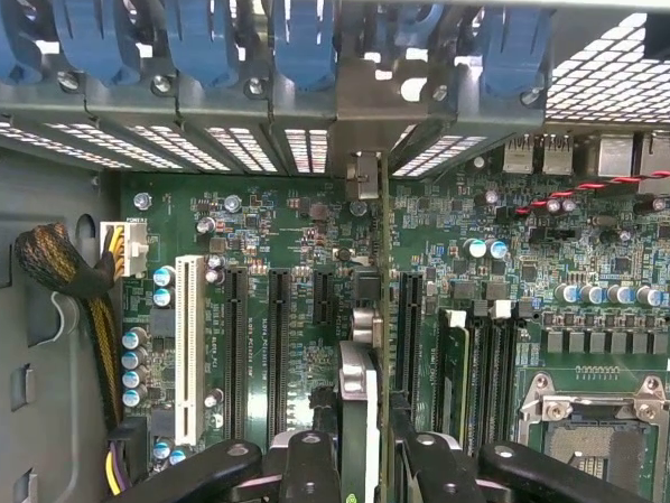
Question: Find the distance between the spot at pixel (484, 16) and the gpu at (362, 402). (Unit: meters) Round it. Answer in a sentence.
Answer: A straight line from the spot at pixel (484, 16) to the gpu at (362, 402) would be 0.10 m long.

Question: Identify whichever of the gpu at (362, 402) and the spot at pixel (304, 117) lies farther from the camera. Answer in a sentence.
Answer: Depth comparison of the gpu at (362, 402) and the spot at pixel (304, 117): the farther is the gpu at (362, 402).

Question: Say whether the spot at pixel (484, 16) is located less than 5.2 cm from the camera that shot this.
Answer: No.

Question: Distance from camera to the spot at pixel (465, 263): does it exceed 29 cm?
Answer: No.

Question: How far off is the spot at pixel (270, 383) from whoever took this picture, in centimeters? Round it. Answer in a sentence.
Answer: The spot at pixel (270, 383) has a depth from the camera of 21 cm.

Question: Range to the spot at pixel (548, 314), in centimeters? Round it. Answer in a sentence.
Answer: The spot at pixel (548, 314) has a depth from the camera of 21 cm.

